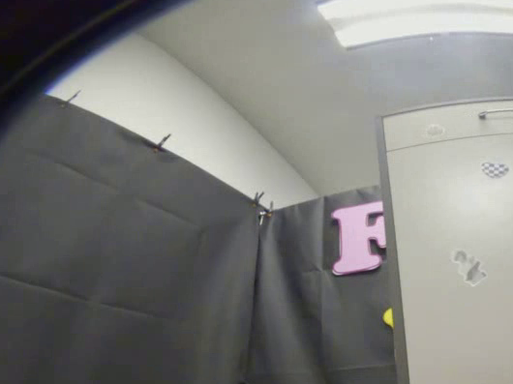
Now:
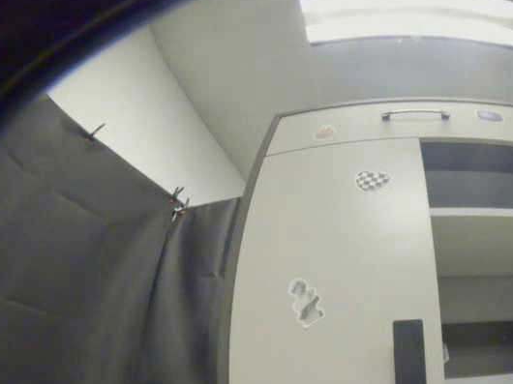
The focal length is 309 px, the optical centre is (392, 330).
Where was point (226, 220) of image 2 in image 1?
[319, 218]
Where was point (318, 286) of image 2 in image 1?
[476, 254]
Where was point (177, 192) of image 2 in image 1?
[258, 196]
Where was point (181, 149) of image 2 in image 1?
[245, 159]
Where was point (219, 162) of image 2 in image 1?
[285, 168]
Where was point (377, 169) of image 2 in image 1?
[495, 160]
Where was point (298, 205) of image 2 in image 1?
[438, 191]
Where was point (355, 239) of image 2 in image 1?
[497, 216]
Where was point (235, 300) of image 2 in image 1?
[401, 271]
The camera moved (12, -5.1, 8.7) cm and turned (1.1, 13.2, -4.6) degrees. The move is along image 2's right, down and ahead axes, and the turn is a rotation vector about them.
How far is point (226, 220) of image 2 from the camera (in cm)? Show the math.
Match in image 1: (319, 218)
Lens distortion: too large to triangulate
Estimated depth ≈ 103.2 cm
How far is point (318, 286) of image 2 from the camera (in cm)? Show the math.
Match in image 1: (476, 254)
Lens distortion: too large to triangulate
Estimated depth ≈ 35.9 cm
